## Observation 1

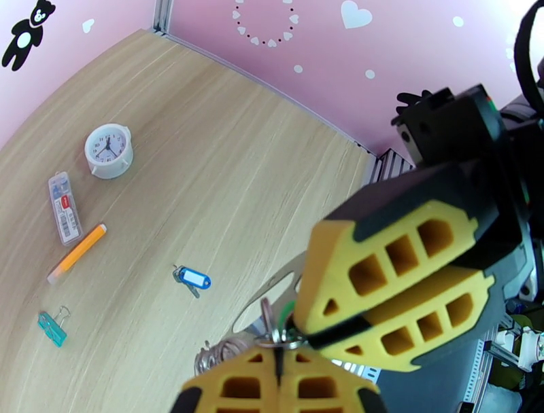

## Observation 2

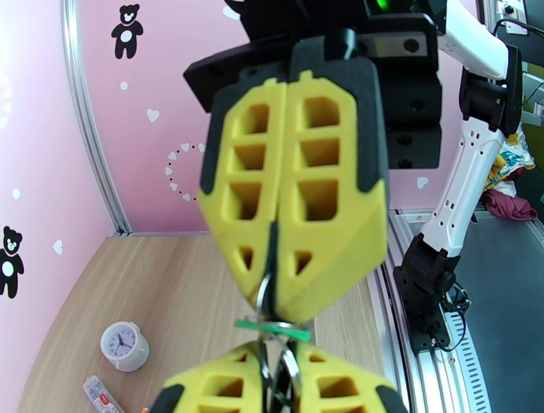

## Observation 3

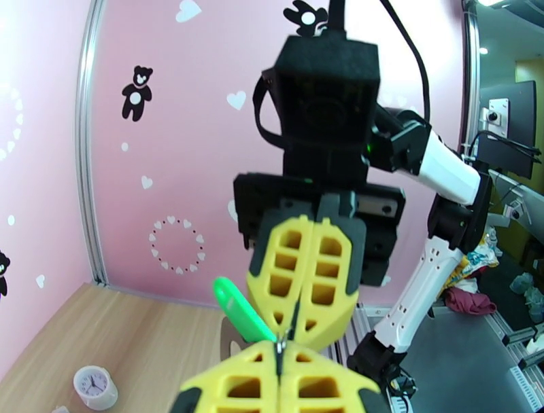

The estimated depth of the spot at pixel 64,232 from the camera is 62 centimeters.
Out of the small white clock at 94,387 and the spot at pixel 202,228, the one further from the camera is the spot at pixel 202,228.
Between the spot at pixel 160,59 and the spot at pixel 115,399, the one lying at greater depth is the spot at pixel 160,59.
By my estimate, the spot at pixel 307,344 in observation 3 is 11 centimeters from the camera.
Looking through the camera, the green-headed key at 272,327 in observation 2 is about 6 centimeters away.
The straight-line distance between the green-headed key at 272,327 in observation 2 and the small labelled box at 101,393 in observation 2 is 47 centimeters.
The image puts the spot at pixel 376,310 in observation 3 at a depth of 73 centimeters.
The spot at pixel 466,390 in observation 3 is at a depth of 41 centimeters.
